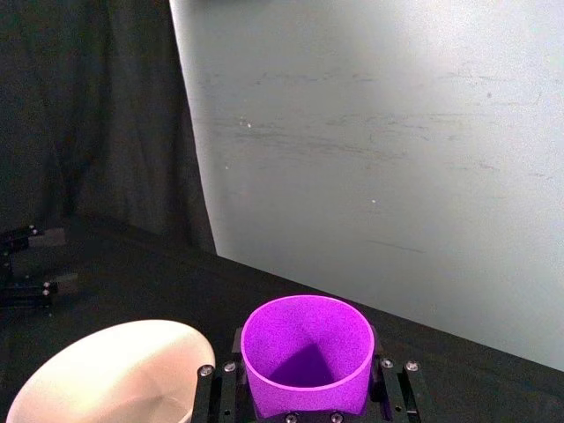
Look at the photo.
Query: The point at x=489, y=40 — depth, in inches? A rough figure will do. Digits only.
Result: 21
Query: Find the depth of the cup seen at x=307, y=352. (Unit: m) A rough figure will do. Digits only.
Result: 0.16
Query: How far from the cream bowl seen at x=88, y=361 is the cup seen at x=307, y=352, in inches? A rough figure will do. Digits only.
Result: 9
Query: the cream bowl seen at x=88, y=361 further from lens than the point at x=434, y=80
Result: Nope
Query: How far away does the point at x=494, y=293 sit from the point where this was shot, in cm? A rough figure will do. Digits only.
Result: 64
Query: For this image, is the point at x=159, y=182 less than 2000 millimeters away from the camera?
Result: Yep
